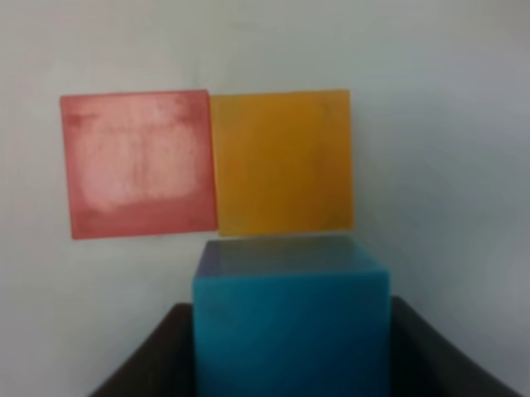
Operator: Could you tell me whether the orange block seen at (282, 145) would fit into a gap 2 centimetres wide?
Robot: No.
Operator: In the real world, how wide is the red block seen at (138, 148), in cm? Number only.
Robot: 4.1
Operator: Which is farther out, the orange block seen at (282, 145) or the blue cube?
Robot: orange block
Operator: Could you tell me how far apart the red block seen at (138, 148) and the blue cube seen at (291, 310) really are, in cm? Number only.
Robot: 6.7
